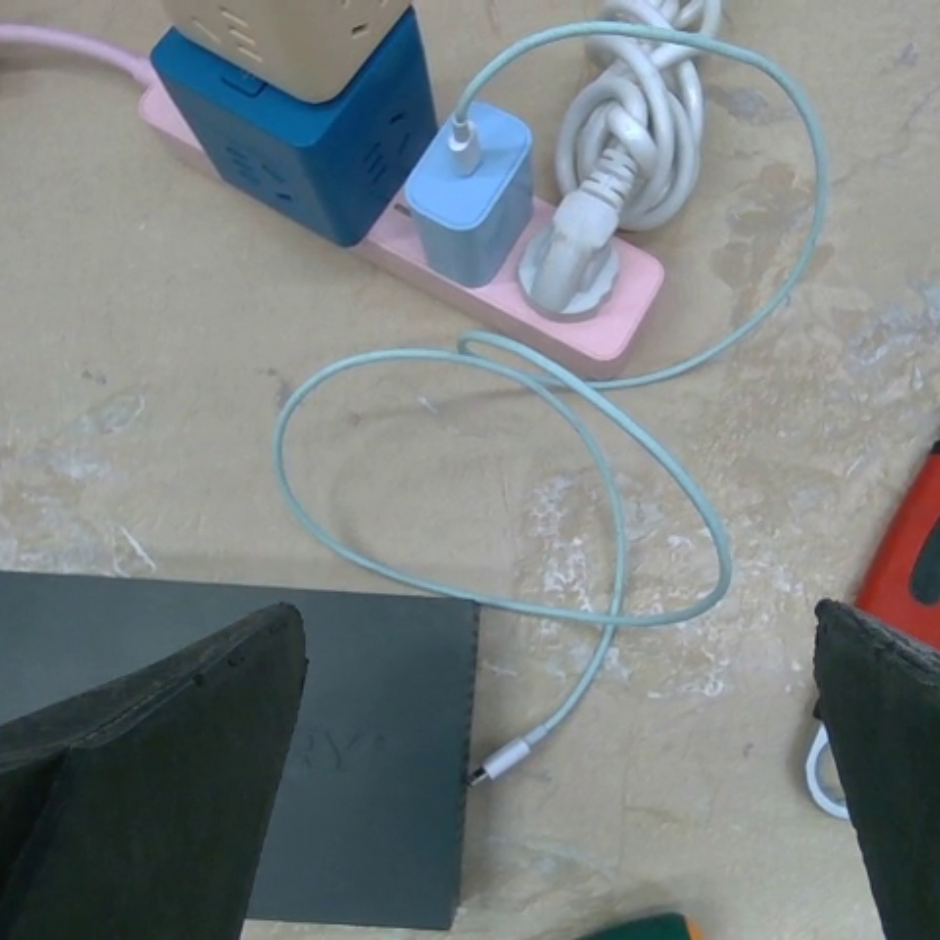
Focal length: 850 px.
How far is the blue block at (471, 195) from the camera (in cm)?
27.5
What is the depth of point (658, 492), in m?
0.31
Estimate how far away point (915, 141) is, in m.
0.34
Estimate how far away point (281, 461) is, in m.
0.31
